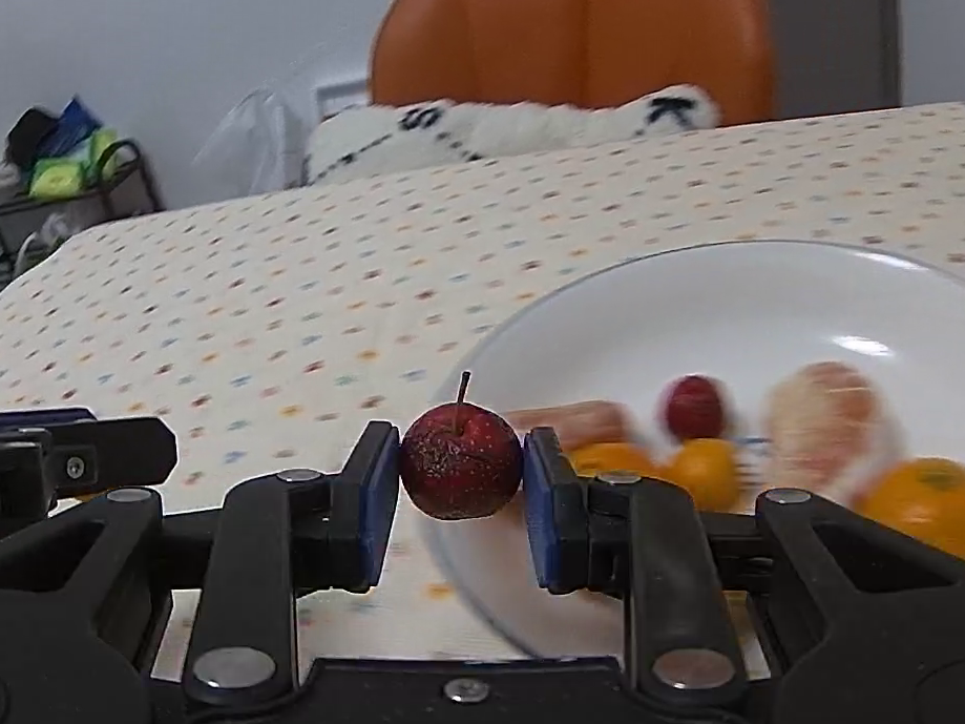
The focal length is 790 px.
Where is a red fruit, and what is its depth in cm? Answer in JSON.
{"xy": [696, 412], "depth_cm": 24.8}
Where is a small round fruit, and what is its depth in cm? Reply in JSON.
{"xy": [929, 497], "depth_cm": 17.2}
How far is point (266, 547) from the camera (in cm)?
7.9
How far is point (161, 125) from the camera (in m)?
1.887
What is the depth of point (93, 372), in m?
0.391
